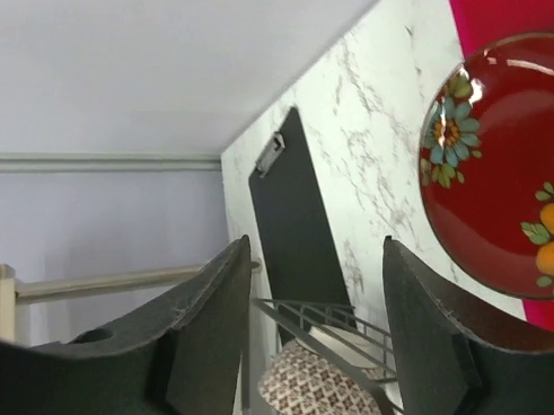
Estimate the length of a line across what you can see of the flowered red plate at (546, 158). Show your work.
True size ≈ 15.2 cm
Opposite edges: (546, 34), (546, 298)
Size in pixels = 298 − 34 = 264 px
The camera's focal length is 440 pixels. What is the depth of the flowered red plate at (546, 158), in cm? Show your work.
Distance = focal length × true size ÷ size in pixels = 440 × 15.2 ÷ 264 = 25.3 cm
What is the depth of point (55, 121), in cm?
62.6
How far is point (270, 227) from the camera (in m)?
0.679
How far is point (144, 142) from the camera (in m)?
0.778
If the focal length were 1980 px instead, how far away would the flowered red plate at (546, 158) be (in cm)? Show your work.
Distance = focal length × true size ÷ size in pixels = 1980 × 15.2 ÷ 264 = 114.0 cm
